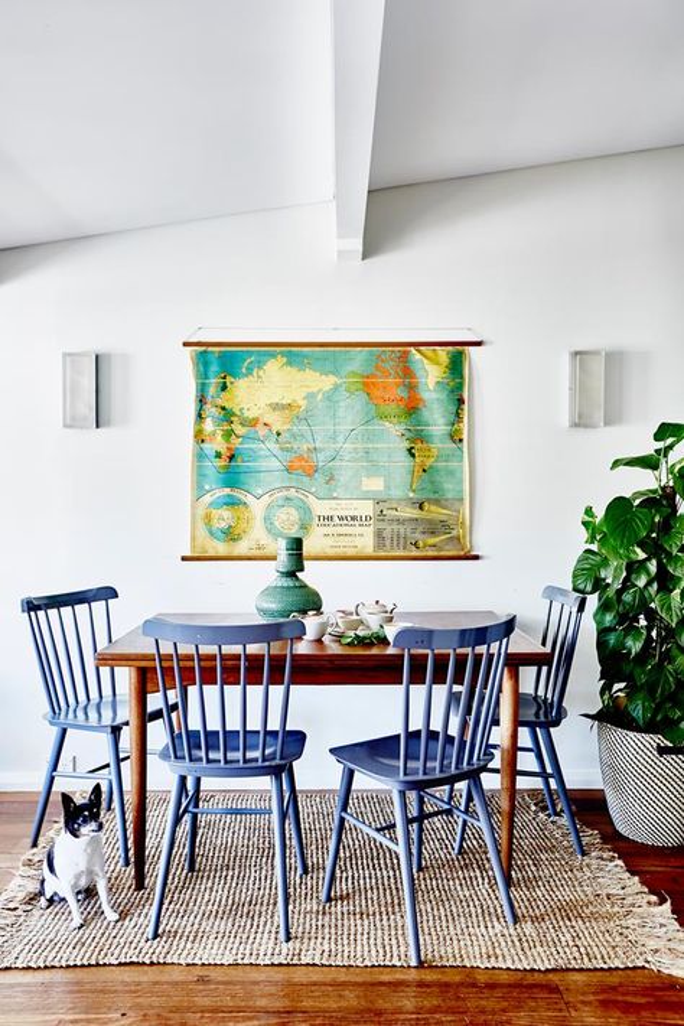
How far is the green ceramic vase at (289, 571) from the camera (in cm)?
307.4
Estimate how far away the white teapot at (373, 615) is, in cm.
301.0
